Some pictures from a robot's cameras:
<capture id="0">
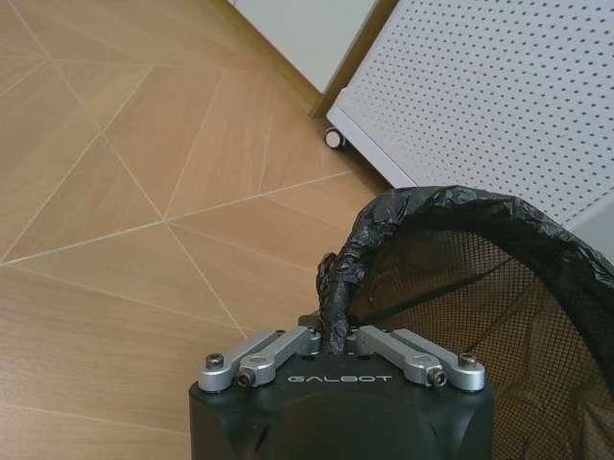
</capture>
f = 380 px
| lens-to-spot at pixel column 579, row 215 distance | 66.3 centimetres. |
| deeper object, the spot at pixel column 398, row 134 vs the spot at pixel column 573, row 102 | The spot at pixel column 398, row 134. |
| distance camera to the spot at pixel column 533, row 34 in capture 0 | 63.1 centimetres. |
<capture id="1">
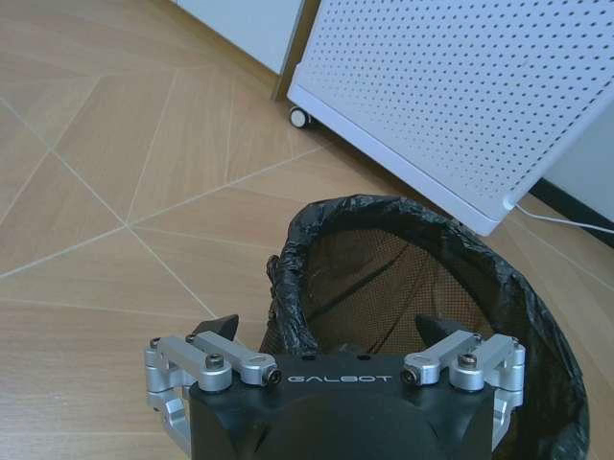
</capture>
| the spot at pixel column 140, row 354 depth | 43.8 centimetres. |
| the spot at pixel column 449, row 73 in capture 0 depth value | 73.2 centimetres. |
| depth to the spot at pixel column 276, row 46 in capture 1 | 91.9 centimetres. |
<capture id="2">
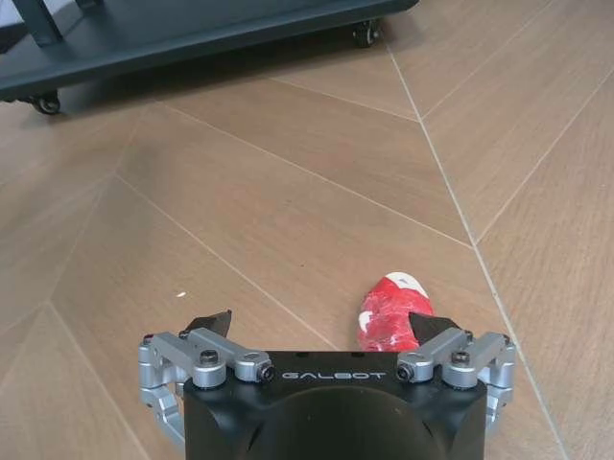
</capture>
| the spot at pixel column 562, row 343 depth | 25.7 centimetres. |
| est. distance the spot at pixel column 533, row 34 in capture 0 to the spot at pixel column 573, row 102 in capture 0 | 13.5 centimetres. |
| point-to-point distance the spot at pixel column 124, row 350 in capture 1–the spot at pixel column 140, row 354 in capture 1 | 1.9 centimetres. |
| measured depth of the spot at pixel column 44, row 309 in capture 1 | 43.4 centimetres. |
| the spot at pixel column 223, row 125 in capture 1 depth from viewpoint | 84.6 centimetres. |
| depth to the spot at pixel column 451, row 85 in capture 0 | 73.7 centimetres. |
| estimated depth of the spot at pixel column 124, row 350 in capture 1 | 43.4 centimetres. |
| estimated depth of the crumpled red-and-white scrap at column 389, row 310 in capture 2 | 25.8 centimetres. |
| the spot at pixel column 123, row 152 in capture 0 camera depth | 62.6 centimetres. |
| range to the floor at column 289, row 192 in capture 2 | 41.1 centimetres. |
